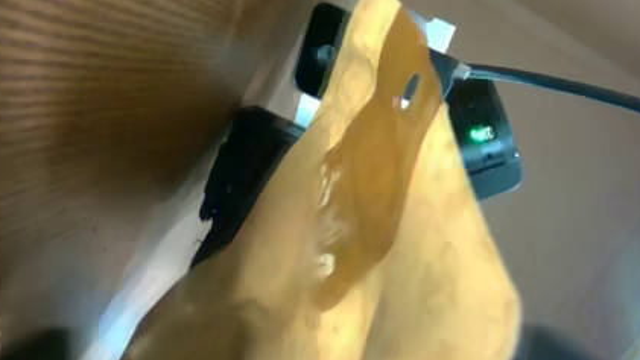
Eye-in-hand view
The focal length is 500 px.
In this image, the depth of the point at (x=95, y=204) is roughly 4.9 in.
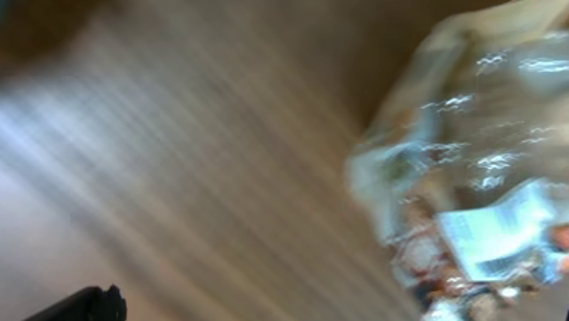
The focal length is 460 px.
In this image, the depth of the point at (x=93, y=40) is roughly 7.3 in.
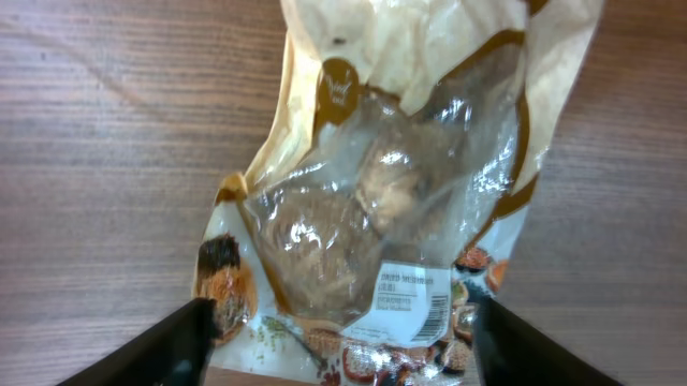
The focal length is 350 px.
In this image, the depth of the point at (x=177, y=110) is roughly 5.4 in.
